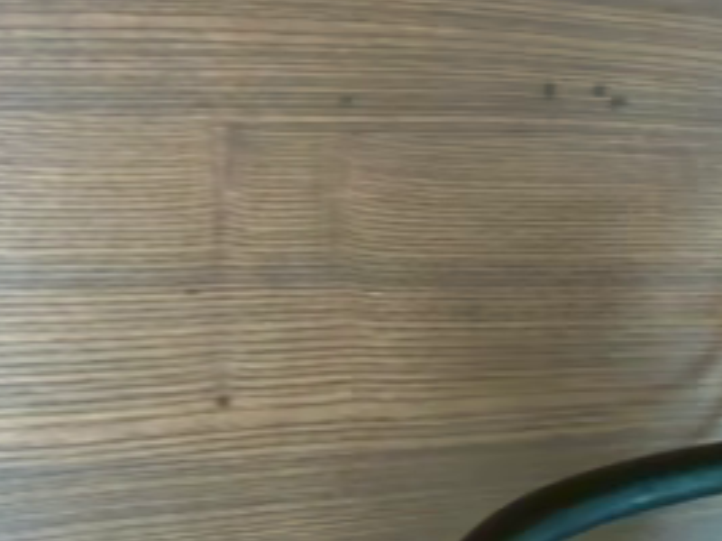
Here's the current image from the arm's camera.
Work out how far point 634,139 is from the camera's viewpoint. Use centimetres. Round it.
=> about 31 centimetres
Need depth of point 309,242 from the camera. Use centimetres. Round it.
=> about 28 centimetres
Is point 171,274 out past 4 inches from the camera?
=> yep
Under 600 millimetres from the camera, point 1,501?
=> yep
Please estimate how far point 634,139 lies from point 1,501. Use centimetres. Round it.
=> about 24 centimetres
